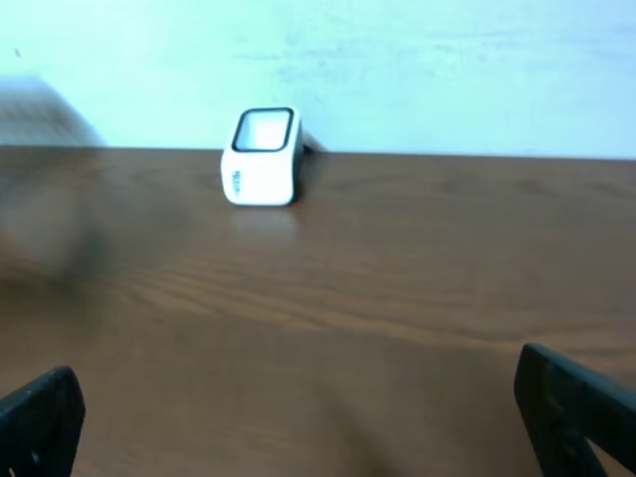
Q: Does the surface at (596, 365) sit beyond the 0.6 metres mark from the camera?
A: no
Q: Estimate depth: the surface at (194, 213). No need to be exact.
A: approx. 53 centimetres
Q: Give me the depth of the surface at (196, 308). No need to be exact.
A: approx. 39 centimetres
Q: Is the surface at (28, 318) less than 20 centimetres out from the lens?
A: no
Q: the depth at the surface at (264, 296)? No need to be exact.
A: approx. 40 centimetres
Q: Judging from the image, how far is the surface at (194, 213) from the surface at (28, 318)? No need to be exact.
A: approx. 21 centimetres
